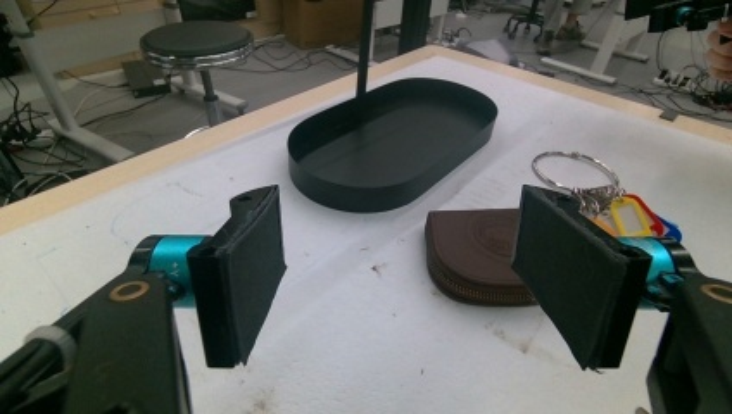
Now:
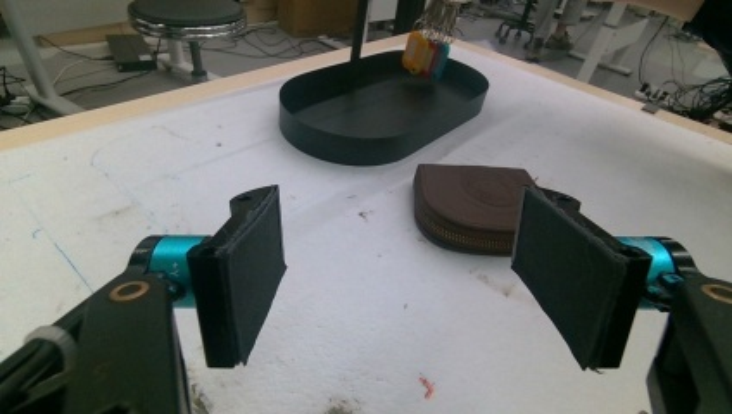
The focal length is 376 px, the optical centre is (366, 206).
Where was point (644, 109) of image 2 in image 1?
[662, 117]
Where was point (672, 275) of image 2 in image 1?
on the gripper
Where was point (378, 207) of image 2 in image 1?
[391, 259]
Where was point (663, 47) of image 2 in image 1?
[680, 29]
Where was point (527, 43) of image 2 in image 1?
[537, 37]
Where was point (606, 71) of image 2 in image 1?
[622, 59]
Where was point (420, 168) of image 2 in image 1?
[430, 215]
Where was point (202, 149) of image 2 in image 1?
[216, 205]
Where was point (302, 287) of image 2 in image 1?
[319, 355]
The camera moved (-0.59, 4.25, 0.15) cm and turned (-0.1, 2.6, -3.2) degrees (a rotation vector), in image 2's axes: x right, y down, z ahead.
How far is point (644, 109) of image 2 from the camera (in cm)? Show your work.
In image 1: (662, 117)
Lens distortion: small
Without the rotation = (662, 117) rotated by (0.1, -2.6, 3.2) degrees = (640, 135)
Parallax in y = 135 - 109 = 26 px
Pixels from centre = 135 - 206 = -71 px
Depth = (focal length × move down - pixels from centre × move ahead) / parallax = (376 × 4.25 - (-71) × 0.15) / 26 = (1598 - (-10.65)) / 26 = 1608.65 / 26 = 61.9 cm
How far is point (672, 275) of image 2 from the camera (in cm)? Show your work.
In image 1: it moves with the camera, so can't triangulate
Depth ≈ 7.6 cm
